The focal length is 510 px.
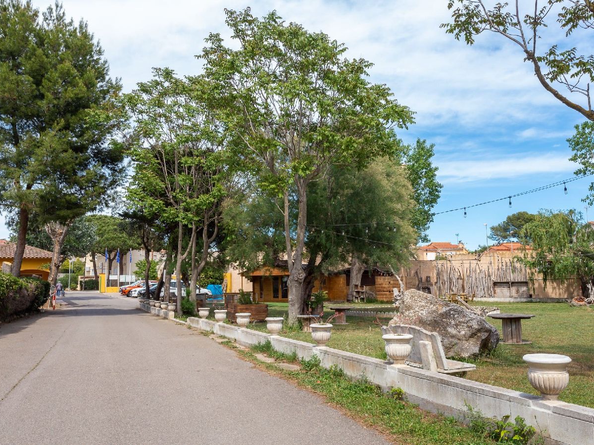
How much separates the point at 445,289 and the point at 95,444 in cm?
3457

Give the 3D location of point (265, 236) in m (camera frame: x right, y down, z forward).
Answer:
(-1.39, 0.61, 22.33)

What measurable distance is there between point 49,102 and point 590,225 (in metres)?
31.7

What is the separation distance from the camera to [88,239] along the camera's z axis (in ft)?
245

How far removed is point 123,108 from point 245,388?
1968 centimetres

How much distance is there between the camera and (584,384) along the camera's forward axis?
7581 millimetres

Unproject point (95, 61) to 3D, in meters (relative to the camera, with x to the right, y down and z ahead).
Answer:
(-11.51, -9.22, 29.15)

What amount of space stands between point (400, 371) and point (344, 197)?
14.6 metres

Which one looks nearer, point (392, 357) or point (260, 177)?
point (392, 357)

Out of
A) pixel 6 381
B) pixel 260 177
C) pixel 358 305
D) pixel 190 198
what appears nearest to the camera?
pixel 6 381

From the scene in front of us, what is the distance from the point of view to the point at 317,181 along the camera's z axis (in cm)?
2143

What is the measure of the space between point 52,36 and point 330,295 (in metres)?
27.8

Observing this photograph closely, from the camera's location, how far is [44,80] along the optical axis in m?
25.9

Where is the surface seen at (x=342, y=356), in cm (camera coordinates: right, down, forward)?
(79, 231, 885)

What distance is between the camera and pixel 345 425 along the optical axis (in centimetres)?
616

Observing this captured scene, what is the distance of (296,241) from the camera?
20970mm

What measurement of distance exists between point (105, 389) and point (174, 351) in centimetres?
488

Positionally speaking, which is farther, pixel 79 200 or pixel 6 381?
pixel 79 200

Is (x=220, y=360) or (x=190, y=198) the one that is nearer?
(x=220, y=360)

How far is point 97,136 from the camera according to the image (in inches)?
1109

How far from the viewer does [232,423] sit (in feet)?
20.2

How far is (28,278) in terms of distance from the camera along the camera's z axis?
30.1m

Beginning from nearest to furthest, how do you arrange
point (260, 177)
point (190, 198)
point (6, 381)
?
point (6, 381) → point (260, 177) → point (190, 198)
